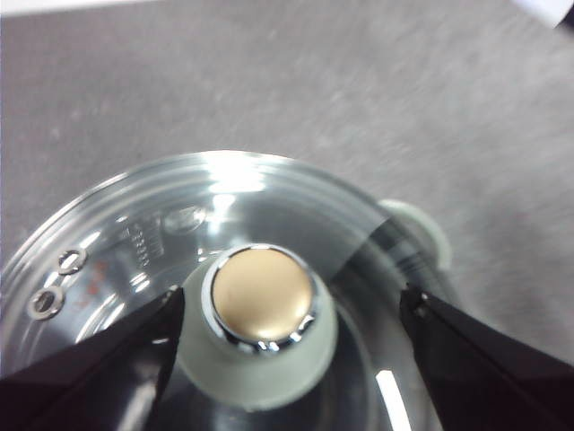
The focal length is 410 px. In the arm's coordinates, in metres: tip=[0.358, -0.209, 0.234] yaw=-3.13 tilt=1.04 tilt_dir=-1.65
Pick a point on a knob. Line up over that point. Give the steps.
Knob: at (261, 314)
Where the gripper would land: (282, 332)
Gap right in the image ≈ -0.008 m
Gap up in the image ≈ 0.006 m
Image right, in the arm's axes = (cos(yaw), sin(yaw)) = (cos(-3.13), sin(-3.13)) = (-1.000, -0.012)
Image up, in the arm's axes = (-sin(yaw), cos(yaw)) = (0.012, -1.000)
Move = gap right × image right + gap up × image up = -0.008 × (-1.000, -0.012) + 0.006 × (0.012, -1.000) = (0.008, -0.006) m
Target = tip + move = (0.358, -0.209) + (0.008, -0.006) = (0.366, -0.215) m
Distance to move = √(0.008² + (-0.006)²) = 0.010 m
Lined up before moving (within 0.02 m)? 0.010 < 0.02, so yes
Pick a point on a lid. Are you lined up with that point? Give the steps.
Lid: at (134, 233)
Where the gripper would land: (282, 332)
Gap right in the image ≈ -0.081 m
Gap up in the image ≈ 0.083 m
Image right, in the arm's axes = (cos(yaw), sin(yaw)) = (cos(-3.13), sin(-3.13)) = (-1.000, -0.012)
Image up, in the arm's axes = (-sin(yaw), cos(yaw)) = (0.012, -1.000)
Move = gap right × image right + gap up × image up = -0.081 × (-1.000, -0.012) + 0.083 × (0.012, -1.000) = (0.082, -0.082) m
Target = tip + move = (0.358, -0.209) + (0.082, -0.082) = (0.440, -0.291) m
Distance to move = √(0.082² + (-0.082)²) = 0.116 m
Lined up (within 0.02 m)? 0.116 ≥ 0.02, so no
